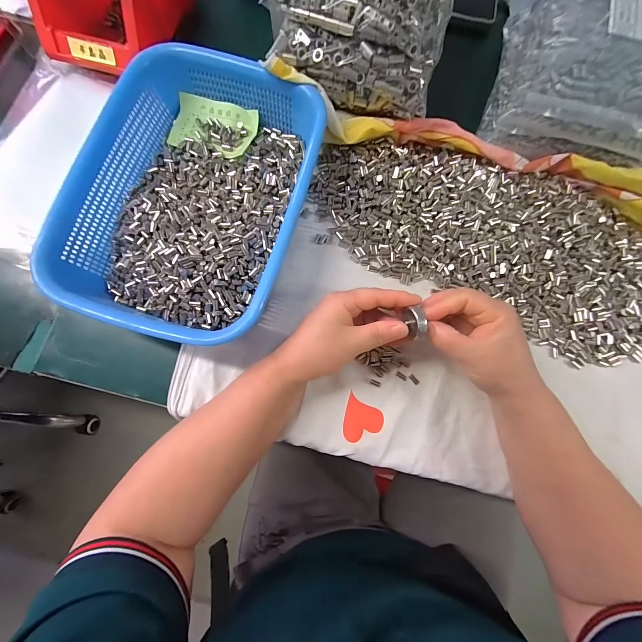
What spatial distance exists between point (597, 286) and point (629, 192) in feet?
0.385

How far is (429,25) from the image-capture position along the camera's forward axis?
27.3 cm

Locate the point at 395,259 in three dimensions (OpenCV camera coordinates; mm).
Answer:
(86, -72, 333)

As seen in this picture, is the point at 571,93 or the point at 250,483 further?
the point at 250,483

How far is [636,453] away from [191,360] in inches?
18.86

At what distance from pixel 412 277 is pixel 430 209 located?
3.14 inches

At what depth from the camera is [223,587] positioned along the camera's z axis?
1.128 ft

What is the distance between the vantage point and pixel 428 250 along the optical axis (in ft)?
1.078

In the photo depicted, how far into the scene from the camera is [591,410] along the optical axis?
31.1 cm

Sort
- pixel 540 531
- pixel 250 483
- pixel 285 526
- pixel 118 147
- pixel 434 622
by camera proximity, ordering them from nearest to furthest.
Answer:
pixel 434 622, pixel 540 531, pixel 118 147, pixel 285 526, pixel 250 483

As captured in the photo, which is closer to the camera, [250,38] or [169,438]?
[169,438]

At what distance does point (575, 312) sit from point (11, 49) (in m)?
0.788

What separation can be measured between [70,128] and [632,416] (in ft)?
2.379

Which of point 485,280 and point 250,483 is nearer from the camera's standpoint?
point 485,280

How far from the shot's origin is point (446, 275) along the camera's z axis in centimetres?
32.9

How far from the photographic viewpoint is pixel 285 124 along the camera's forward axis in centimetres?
33.7

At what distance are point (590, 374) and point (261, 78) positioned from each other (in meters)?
0.475

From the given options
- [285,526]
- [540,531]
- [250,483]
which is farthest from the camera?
[250,483]

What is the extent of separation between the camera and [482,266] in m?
0.321

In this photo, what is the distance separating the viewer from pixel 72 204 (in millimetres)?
267

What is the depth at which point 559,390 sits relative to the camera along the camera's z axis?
316mm

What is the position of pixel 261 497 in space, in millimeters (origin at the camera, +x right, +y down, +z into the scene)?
(-87, 258, 421)

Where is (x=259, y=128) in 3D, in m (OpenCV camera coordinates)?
(-0.073, -0.227, 0.340)
